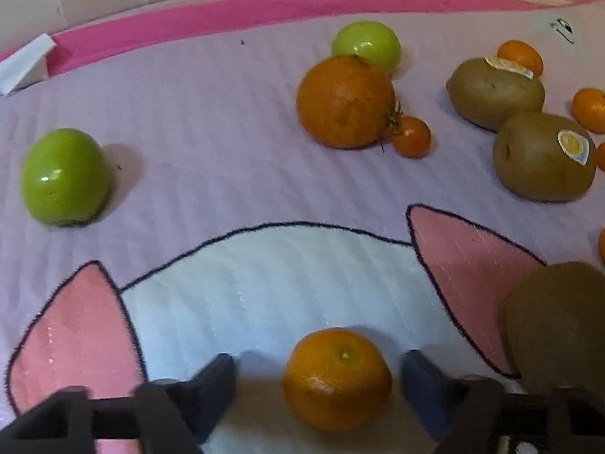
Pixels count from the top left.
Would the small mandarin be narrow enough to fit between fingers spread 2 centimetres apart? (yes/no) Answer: no
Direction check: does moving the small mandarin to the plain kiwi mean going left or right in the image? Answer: right
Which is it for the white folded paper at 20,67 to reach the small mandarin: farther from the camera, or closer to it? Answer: closer
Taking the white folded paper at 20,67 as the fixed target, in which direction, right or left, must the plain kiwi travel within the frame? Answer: left
